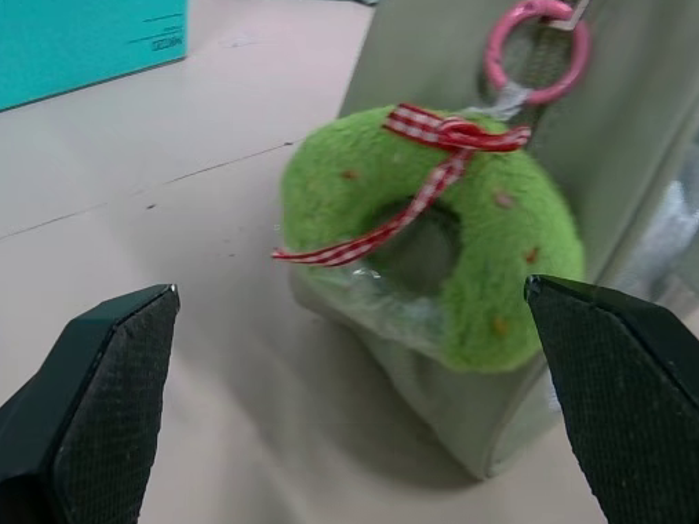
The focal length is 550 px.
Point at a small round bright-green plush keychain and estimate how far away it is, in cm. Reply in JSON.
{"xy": [463, 164], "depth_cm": 12.5}
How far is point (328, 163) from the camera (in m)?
0.14
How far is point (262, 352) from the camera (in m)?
0.19
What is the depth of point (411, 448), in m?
0.17
